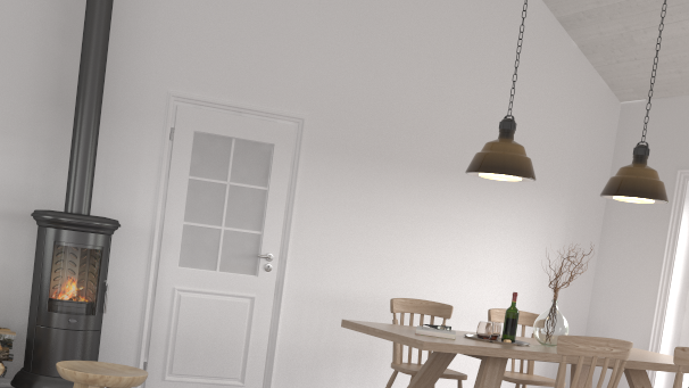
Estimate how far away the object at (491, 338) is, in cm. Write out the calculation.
Opposite edges: (464, 336), (530, 343)
True span ≈ 39.7 cm
Apparent span = √((530 - 464)² + (343 - 336)²) = 66 px
Focal length ≈ 1010 px
Distance = focal length × true span / apparent span = 1010 × 39.7 / 66 = 607.5 cm
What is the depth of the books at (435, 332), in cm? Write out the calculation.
Opposite edges: (414, 328), (456, 334)
True span ≈ 24.5 cm
Apparent span = √((456 - 414)² + (334 - 328)²) = 42 px
Distance = focal length × true span / apparent span = 1010 × 24.5 / 42 = 589.2 cm
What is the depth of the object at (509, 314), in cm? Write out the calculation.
Opposite edges: (514, 292), (508, 343)
True span ≈ 30.9 cm
Apparent span = √((514 - 508)² + (343 - 292)²) = 51 px
Distance = focal length × true span / apparent span = 1010 × 30.9 / 51 = 611.9 cm
